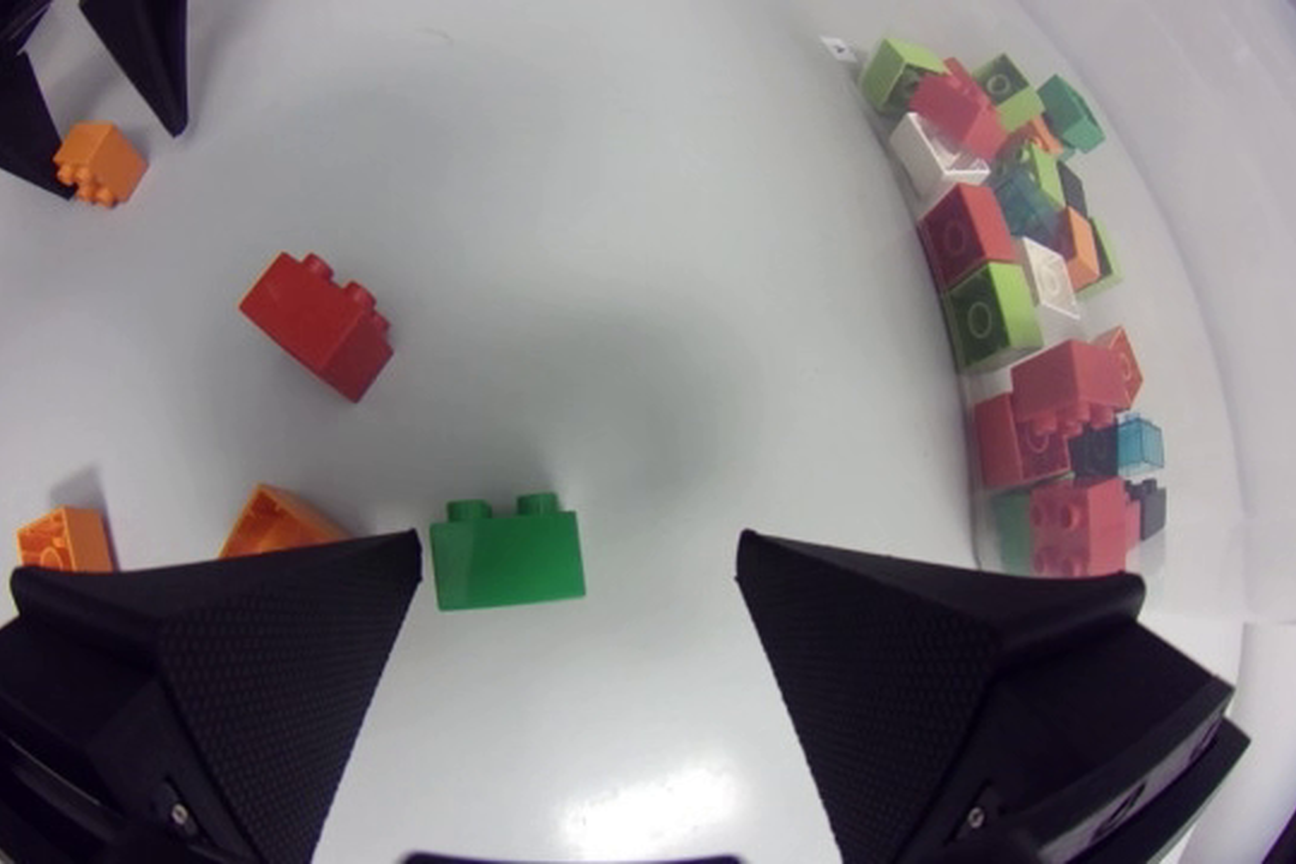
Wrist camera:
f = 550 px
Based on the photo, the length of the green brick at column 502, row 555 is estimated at 3cm.
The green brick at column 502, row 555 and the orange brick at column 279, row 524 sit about 7cm from each other.
